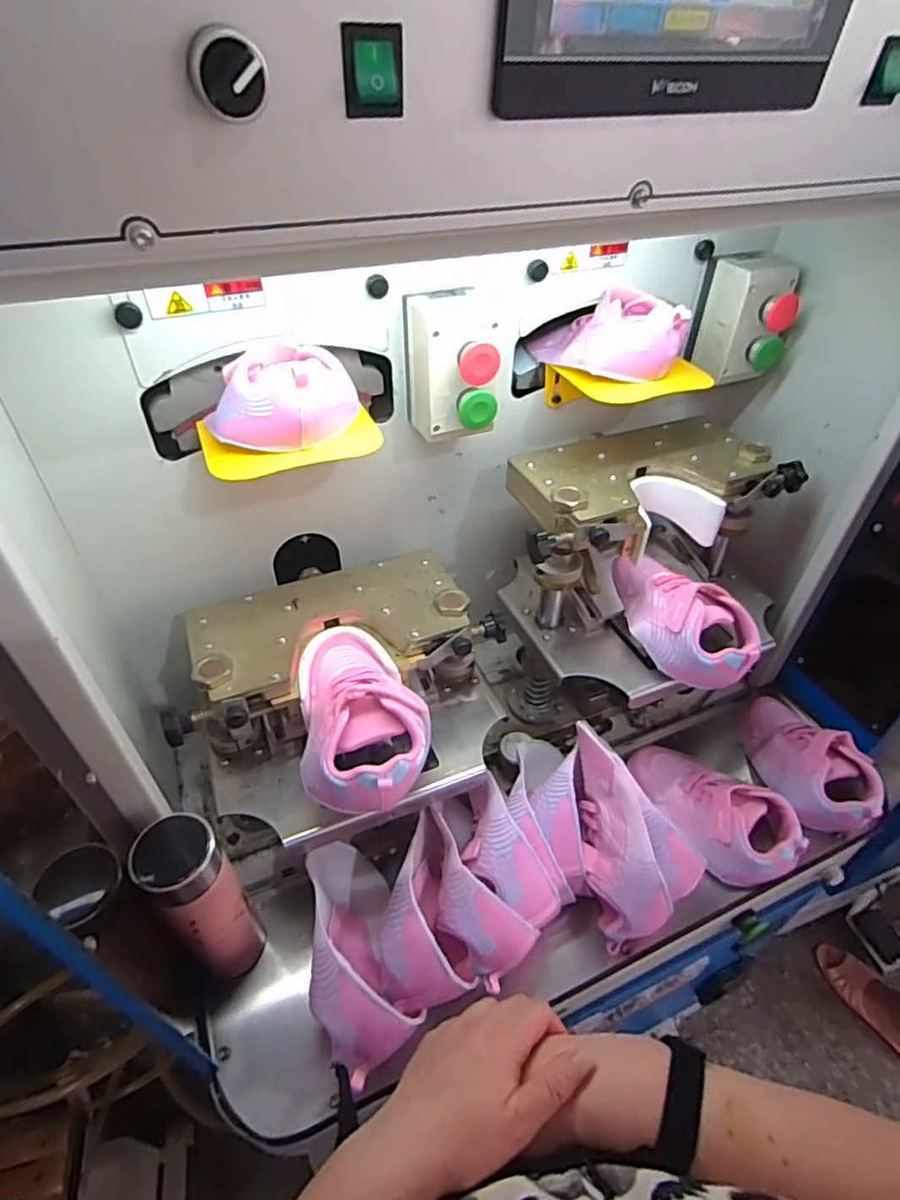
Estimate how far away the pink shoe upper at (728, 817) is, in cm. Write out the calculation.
Opposite edges: (649, 746), (763, 885)
Real size ≈ 21.4 cm
Size in the image = √((763 − 649)² + (885 − 746)²) = 180 px
Focal length ≈ 610 px
Distance from the camera = focal length × real size / size in the image = 610 × 21.4 / 180 = 72.5 cm
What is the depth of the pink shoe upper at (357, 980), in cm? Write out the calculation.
Opposite edges: (316, 847), (379, 1067)
Real size ≈ 22.4 cm
Size in the image = √((379 − 316)² + (1067 − 847)²) = 229 px
Distance from the camera = focal length × real size / size in the image = 610 × 22.4 / 229 = 59.7 cm
